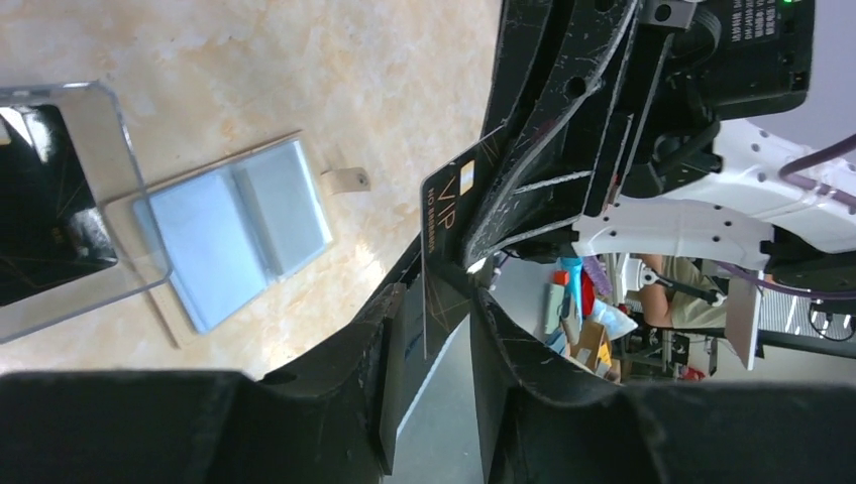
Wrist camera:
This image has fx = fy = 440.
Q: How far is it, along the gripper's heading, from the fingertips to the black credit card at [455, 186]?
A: 0.037 meters
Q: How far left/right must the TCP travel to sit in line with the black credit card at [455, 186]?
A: 0.007 meters right
